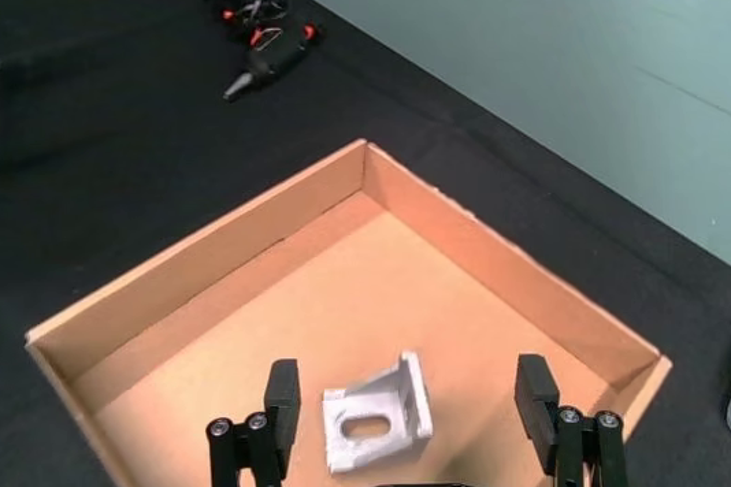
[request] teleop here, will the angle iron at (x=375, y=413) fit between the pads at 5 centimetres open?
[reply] yes
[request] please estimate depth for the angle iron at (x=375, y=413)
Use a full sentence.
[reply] The range from the camera to the angle iron at (x=375, y=413) is 9.6 inches.
